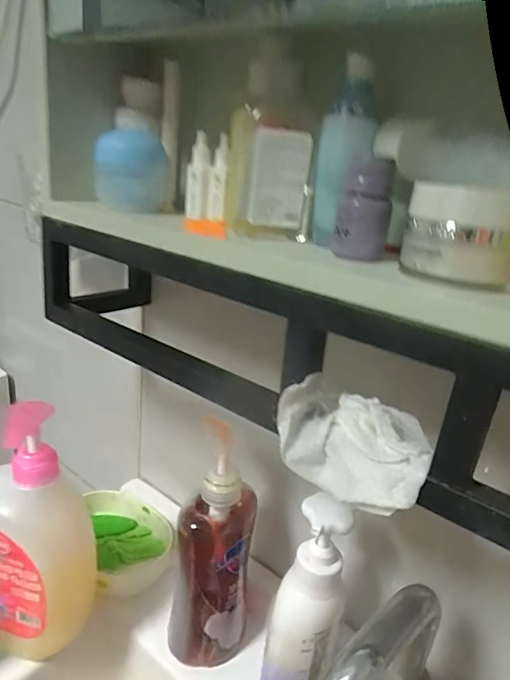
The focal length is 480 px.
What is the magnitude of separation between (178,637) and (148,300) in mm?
348

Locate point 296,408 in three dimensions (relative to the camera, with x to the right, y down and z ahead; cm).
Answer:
(2.5, 4.2, 29.1)

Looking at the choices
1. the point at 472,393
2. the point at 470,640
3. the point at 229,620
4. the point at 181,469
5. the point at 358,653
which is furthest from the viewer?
the point at 181,469

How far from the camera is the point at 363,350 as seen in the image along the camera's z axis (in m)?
0.399

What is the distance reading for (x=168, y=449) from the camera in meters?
0.724

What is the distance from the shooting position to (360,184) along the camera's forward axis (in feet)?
0.955

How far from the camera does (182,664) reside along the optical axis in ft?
1.499

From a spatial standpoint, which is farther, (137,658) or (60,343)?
(60,343)

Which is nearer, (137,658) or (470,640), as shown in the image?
(470,640)

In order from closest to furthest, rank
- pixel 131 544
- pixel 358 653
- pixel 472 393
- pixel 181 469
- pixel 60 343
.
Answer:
pixel 472 393
pixel 358 653
pixel 131 544
pixel 181 469
pixel 60 343

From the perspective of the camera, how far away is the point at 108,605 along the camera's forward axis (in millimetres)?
499

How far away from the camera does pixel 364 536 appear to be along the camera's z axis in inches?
16.96

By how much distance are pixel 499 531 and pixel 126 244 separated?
32.1 cm

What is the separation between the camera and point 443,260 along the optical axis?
259 millimetres

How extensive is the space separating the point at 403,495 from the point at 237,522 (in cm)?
20.3

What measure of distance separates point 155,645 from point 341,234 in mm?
434

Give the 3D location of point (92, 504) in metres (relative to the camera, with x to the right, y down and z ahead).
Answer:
(-0.207, 0.209, 0.606)

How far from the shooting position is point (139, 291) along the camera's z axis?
0.540 m

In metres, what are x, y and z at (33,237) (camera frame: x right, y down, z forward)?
(-0.266, -0.123, 0.571)

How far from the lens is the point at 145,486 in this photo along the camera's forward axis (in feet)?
2.146

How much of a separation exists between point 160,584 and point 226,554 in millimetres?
147

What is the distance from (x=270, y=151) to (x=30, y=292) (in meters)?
0.775
